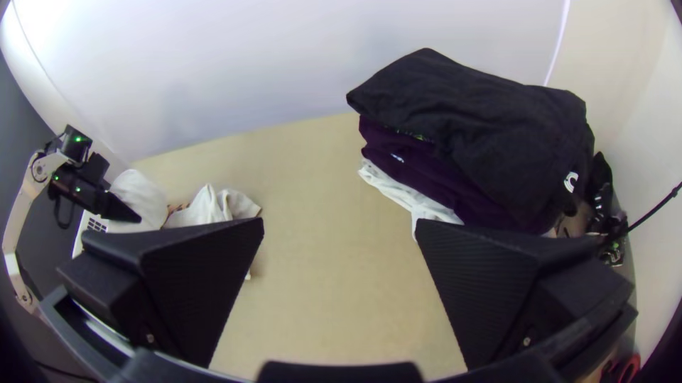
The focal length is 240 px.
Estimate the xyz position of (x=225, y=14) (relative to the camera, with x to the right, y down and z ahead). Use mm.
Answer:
(-271, -346, 445)

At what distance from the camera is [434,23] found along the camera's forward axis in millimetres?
481

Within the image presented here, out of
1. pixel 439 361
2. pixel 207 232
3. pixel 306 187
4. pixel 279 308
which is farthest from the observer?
pixel 306 187

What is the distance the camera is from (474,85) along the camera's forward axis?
0.284m

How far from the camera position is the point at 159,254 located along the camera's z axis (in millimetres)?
43

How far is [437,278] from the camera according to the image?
8.4cm

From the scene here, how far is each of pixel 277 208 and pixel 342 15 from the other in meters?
0.436

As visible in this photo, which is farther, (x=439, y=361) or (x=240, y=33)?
(x=240, y=33)

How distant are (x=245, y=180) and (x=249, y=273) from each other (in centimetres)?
20.8

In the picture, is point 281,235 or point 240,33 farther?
point 240,33

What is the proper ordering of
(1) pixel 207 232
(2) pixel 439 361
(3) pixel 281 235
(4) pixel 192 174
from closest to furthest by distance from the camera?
1. (1) pixel 207 232
2. (2) pixel 439 361
3. (3) pixel 281 235
4. (4) pixel 192 174

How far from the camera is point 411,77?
0.328 metres

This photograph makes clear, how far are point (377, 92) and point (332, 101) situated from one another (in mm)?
361

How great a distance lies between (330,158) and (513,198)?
0.351 m

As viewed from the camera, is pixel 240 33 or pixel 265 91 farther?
pixel 265 91

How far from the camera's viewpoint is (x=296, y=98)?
670mm

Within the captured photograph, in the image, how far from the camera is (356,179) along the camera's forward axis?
0.453m

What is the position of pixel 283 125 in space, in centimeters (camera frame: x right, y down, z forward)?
(-14.1, -9.0, 58.2)

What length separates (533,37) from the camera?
458 mm

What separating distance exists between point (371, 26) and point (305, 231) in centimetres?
46.2

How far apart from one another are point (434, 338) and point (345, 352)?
0.133 m

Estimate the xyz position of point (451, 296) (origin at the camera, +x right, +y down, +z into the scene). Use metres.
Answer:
(0.040, 0.049, 0.073)

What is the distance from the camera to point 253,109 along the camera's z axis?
27.30 inches
